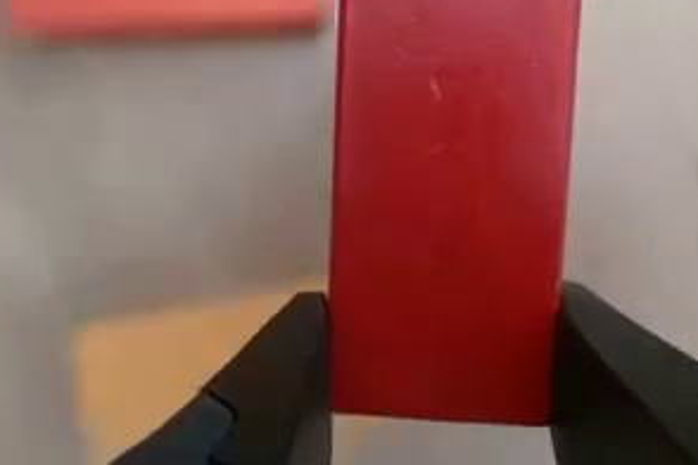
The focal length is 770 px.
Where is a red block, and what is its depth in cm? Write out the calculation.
Position in the image: (461, 15)
Edges: (335, 179), (565, 189)
Span in pixels = √((565 - 335)² + (189 - 179)²) = 230 px
Actual span ≈ 2.9 cm
Distance from the camera = focal length × actual span / span in pixels = 770 × 2.9 / 230 = 9.7 cm
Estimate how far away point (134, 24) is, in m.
0.141
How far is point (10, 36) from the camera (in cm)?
15.4
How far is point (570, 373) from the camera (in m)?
0.089
